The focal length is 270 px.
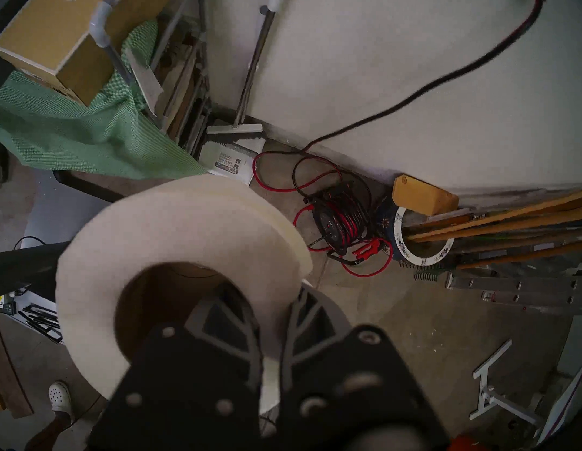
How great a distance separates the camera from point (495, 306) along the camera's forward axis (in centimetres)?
179.1

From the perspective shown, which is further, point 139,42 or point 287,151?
point 287,151

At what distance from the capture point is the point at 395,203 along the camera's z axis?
3.777 feet

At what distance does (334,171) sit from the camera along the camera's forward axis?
1405 millimetres

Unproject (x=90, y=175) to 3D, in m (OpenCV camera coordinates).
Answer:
(-0.941, -0.228, 1.087)

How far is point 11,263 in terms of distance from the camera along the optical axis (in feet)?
1.906

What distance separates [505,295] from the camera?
1.263m

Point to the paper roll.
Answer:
(183,241)

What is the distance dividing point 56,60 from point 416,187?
1.261m

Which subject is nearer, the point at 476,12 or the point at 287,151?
the point at 476,12

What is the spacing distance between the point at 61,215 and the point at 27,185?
297 mm

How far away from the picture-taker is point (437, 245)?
128.8 cm

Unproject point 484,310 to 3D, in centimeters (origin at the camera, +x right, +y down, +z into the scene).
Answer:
(136.7, 60.7, 175.6)

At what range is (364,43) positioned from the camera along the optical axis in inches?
20.30

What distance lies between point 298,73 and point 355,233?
728 millimetres

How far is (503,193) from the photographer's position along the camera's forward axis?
101.8 cm

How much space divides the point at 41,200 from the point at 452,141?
5.351 ft

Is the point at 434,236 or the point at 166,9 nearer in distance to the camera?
the point at 166,9
